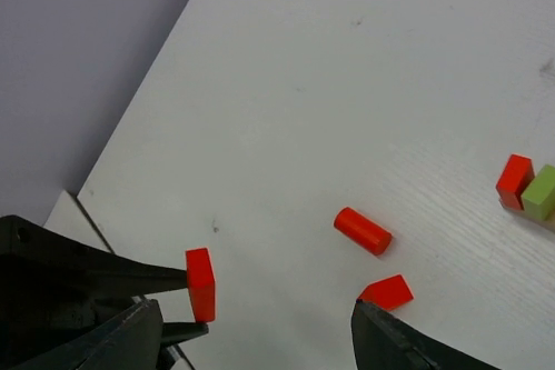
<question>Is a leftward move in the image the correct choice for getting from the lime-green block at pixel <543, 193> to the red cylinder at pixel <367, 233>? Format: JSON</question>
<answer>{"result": "yes"}</answer>
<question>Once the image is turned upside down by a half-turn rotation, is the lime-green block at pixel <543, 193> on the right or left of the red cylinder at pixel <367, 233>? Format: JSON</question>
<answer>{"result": "left"}</answer>
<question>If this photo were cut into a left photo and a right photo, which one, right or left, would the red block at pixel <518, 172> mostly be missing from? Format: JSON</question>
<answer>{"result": "left"}</answer>
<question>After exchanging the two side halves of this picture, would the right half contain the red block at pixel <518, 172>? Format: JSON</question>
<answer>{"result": "no"}</answer>
